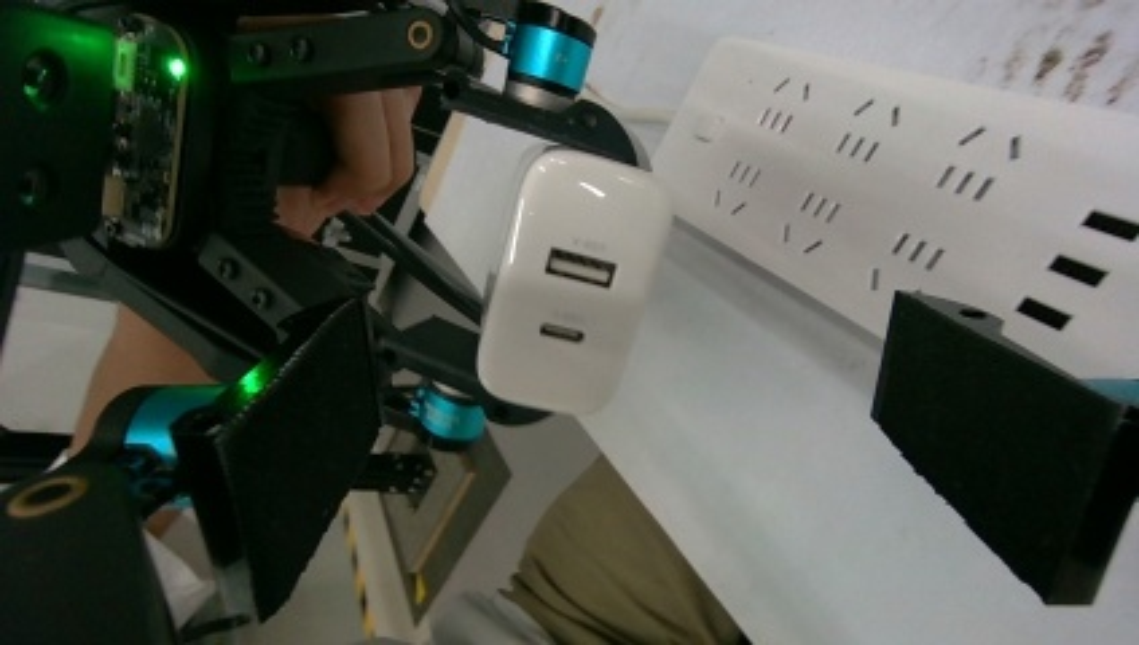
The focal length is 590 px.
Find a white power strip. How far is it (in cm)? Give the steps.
Location: (885, 181)
Edges: (882, 334), (933, 78)
Size in the image = √((933 - 882)² + (334 - 78)²) = 261 px
Actual size ≈ 9.1 cm
Depth = focal length · actual size / size in the image = 590 · 9.1 / 261 = 20.6 cm
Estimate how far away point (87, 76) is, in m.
0.12
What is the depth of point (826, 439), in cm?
23.2
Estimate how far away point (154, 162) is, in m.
0.13
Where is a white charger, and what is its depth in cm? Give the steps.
Location: (570, 283)
Edges: (535, 406), (608, 161)
Size in the image = √((608 - 535)² + (406 - 161)²) = 256 px
Actual size ≈ 4.9 cm
Depth = focal length · actual size / size in the image = 590 · 4.9 / 256 = 11.3 cm
